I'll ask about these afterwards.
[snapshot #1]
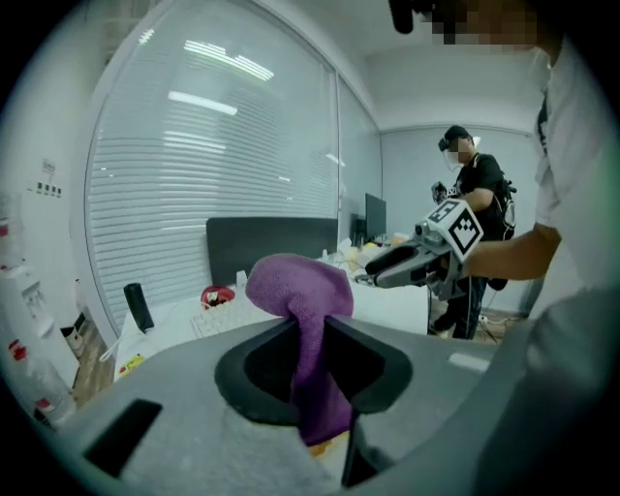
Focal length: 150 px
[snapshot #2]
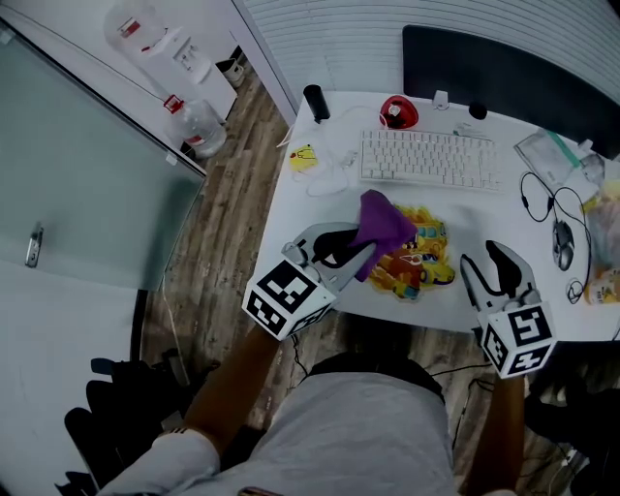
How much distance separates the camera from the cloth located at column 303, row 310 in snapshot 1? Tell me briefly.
Close to 102 millimetres.

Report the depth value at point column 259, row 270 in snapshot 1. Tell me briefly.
125 millimetres from the camera.

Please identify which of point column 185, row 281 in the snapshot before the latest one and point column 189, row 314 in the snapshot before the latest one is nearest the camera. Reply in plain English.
Going with point column 189, row 314 in the snapshot before the latest one.

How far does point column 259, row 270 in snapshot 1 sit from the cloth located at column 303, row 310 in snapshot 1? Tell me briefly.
Roughly 52 millimetres.

